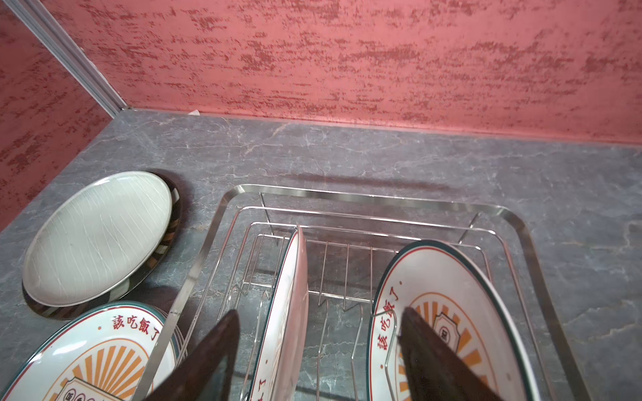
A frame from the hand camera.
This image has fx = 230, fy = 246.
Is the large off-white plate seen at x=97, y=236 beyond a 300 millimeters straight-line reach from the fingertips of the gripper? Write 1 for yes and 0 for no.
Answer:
1
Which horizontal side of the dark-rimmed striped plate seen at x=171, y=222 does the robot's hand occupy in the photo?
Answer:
Right
